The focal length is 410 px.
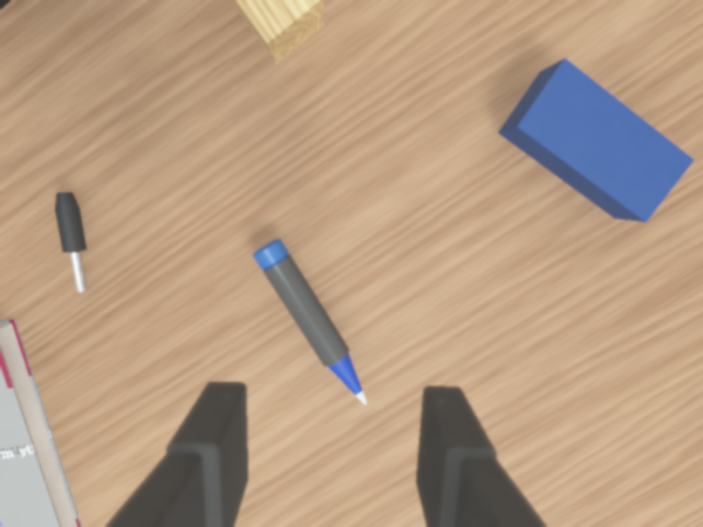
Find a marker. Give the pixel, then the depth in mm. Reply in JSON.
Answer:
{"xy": [308, 313], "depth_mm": 173}

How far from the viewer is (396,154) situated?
17.6 cm

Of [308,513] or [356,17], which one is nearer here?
[356,17]

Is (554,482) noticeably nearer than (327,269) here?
No

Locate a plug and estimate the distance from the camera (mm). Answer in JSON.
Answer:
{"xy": [72, 235], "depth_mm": 169}

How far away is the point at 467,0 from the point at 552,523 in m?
0.255

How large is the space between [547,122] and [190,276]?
0.527 feet

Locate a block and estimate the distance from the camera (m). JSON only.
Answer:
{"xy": [595, 143], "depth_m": 0.159}

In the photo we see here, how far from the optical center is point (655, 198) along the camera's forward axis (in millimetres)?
164

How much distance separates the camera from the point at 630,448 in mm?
208

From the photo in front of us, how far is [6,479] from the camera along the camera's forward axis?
7.24 inches

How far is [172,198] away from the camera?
6.91 inches

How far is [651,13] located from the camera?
169mm

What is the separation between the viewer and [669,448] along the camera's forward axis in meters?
0.209

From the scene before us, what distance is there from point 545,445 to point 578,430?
18 millimetres

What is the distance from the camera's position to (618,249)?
188 mm

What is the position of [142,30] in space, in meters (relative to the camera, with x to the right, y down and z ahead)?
(-0.083, -0.093, 0.163)

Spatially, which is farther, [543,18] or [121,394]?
[121,394]

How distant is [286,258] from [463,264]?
0.080 meters

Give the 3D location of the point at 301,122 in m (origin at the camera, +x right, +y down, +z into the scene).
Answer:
(-0.021, -0.059, 0.172)
